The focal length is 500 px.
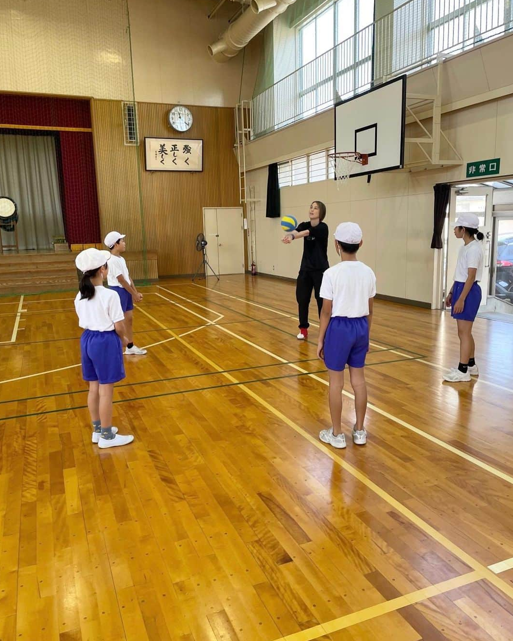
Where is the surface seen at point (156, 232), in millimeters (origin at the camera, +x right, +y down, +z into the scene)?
(-3034, -2670, 15292)

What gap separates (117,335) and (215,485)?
1.19 meters

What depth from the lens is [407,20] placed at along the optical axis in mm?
8775

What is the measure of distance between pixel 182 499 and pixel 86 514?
533 millimetres

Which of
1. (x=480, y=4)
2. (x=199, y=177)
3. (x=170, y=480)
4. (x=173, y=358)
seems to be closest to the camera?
(x=170, y=480)

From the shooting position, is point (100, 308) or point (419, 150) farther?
point (419, 150)

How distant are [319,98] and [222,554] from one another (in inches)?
463

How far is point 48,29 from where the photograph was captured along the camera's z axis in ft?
43.0

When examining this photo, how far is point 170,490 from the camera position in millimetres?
3036

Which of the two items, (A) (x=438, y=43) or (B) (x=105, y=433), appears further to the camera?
(A) (x=438, y=43)

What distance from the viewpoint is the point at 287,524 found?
8.68 feet

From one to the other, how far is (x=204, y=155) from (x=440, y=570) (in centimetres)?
1473

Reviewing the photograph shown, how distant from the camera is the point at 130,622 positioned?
201cm

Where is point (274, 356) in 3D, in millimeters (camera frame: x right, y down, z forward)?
(211, 421, 5974)

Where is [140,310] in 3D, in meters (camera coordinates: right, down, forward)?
(-2.20, -0.19, 9.56)

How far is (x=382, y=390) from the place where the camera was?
4685 millimetres

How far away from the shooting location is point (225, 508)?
111 inches

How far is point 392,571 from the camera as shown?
2.28 meters

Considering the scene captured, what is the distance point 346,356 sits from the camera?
3287 mm

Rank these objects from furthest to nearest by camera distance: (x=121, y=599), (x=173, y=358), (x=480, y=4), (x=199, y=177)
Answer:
(x=199, y=177) > (x=480, y=4) > (x=173, y=358) > (x=121, y=599)

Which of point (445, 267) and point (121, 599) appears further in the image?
point (445, 267)

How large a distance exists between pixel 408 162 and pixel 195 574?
7.83 meters

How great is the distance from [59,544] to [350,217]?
30.9 feet
